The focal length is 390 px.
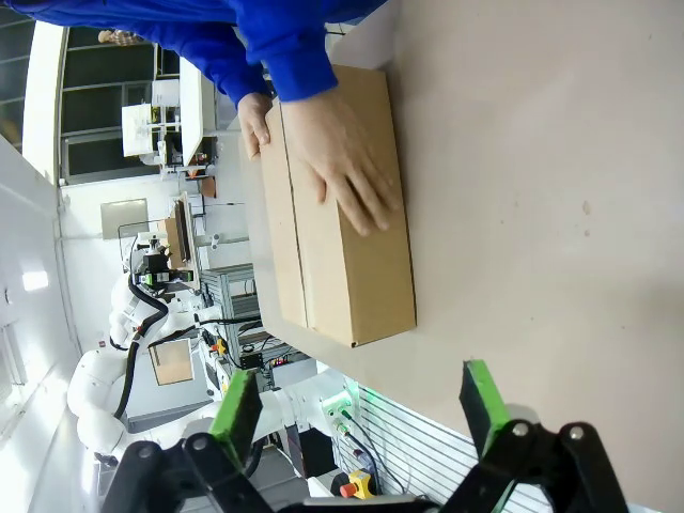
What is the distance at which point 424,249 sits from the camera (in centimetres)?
47.9

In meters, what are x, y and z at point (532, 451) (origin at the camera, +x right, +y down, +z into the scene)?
(0.053, 0.052, 0.091)

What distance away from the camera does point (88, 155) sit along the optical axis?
16.806 feet

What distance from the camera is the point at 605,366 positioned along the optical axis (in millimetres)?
286

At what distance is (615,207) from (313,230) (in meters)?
0.360

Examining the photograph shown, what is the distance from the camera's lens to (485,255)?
0.398m

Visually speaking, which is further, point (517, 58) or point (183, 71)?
point (183, 71)

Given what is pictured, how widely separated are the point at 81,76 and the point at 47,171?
181.5cm

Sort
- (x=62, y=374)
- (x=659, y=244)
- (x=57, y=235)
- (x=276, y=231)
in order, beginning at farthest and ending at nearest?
(x=57, y=235), (x=62, y=374), (x=276, y=231), (x=659, y=244)

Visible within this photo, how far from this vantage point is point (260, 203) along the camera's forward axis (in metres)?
0.986

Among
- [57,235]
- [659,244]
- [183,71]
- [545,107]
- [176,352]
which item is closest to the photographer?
[659,244]

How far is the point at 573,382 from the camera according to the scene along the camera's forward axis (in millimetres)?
317

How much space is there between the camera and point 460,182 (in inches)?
16.20

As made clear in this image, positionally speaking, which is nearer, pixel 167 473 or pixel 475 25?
pixel 167 473

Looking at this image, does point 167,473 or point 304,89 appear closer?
point 167,473

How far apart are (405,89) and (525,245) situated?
251 mm

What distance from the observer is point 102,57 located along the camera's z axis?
506.3cm

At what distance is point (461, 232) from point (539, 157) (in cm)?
13.1

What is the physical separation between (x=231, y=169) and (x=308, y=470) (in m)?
3.379

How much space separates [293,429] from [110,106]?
5.981 metres

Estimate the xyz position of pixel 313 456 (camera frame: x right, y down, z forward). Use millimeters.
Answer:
(-184, 1186, 2219)

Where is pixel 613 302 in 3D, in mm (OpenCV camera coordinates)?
(232, 31, 275)

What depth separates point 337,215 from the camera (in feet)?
1.488
